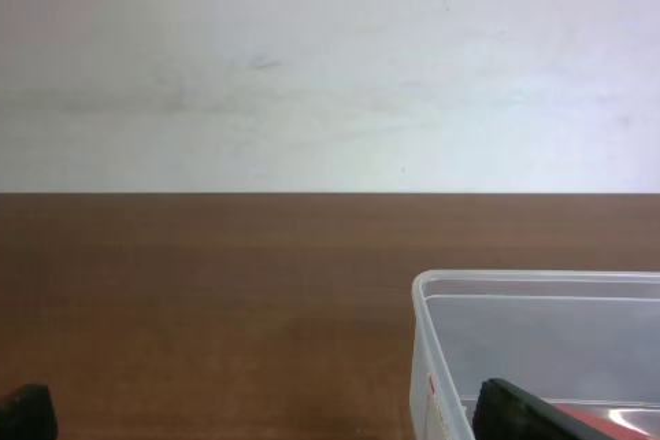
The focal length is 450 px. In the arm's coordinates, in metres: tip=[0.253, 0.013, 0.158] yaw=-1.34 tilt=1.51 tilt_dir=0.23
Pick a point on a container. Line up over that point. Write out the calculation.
Container: at (590, 336)
Where the gripper would land: below the image
Gap right in the image: about 0.197 m
Gap up in the image: about 0.144 m
Image right, in the arm's axes = (cos(yaw), sin(yaw)) = (cos(-1.34), sin(-1.34)) = (0.229, -0.973)
Image up, in the arm's axes = (-sin(yaw), cos(yaw)) = (0.973, 0.229)
Move = gap right * image right + gap up * image up = 0.197 * (0.229, -0.973) + 0.144 * (0.973, 0.229) = (0.185, -0.159) m
Goal = tip + move = (0.253, 0.013) + (0.185, -0.159) = (0.438, -0.146) m
Length of the move = sqrt(0.185^2 + (-0.159)^2) = 0.244 m
Lined up to begin with (within 0.02 m)? 0.244 >= 0.02, so no
